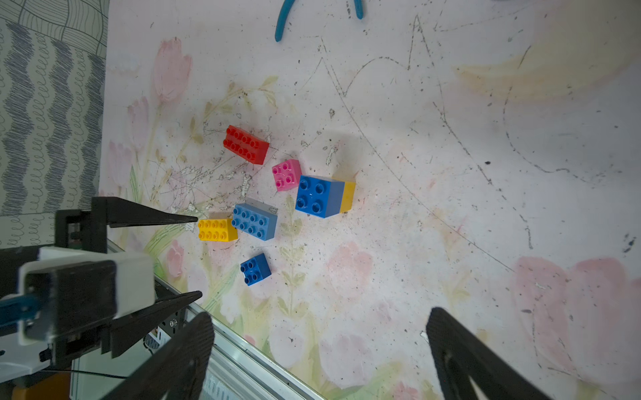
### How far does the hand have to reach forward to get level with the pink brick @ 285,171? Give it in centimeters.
20.4

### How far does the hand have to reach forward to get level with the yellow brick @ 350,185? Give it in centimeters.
16.7

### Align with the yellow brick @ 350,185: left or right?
right

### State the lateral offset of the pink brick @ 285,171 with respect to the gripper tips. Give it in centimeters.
4.2 left

